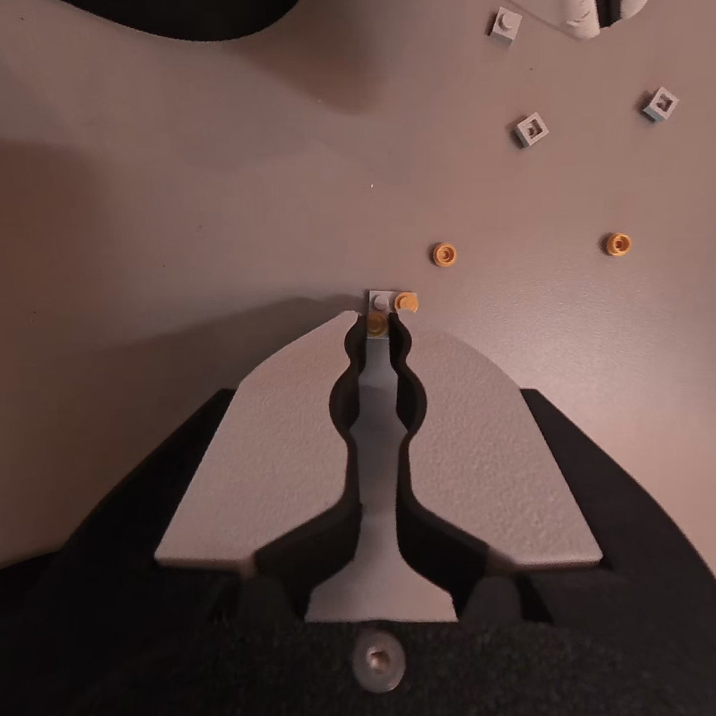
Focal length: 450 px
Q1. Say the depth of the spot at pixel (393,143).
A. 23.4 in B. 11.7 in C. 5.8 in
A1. C. 5.8 in

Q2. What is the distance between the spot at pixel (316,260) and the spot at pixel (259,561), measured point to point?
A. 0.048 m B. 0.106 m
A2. B. 0.106 m

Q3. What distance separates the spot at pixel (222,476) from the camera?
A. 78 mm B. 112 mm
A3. A. 78 mm

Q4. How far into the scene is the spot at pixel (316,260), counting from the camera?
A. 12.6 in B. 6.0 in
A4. B. 6.0 in

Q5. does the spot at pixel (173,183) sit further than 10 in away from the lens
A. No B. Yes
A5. A. No

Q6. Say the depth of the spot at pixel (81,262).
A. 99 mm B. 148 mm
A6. B. 148 mm

